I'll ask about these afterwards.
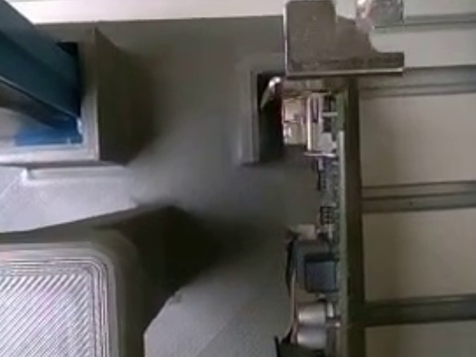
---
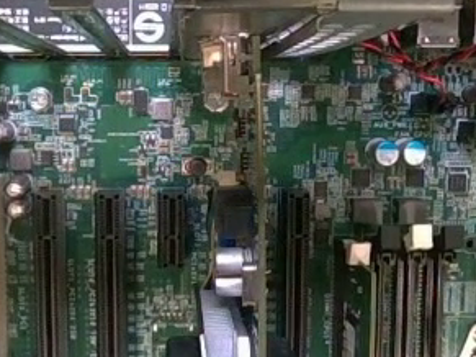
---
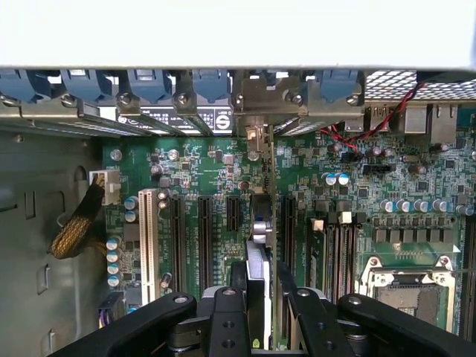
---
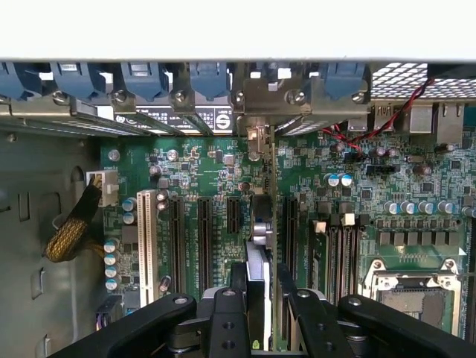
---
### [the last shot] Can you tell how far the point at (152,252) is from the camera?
208 mm

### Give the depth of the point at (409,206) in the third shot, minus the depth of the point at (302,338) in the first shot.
58 mm

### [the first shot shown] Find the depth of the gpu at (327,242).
164 mm

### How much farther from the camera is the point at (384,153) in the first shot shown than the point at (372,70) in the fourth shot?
136 mm

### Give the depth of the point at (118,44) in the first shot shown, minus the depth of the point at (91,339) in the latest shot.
155 mm

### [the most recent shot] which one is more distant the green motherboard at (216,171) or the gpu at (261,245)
the green motherboard

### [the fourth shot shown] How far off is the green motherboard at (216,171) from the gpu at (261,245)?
75 mm

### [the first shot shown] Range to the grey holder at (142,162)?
232 mm

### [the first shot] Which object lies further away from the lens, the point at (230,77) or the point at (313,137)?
the point at (230,77)

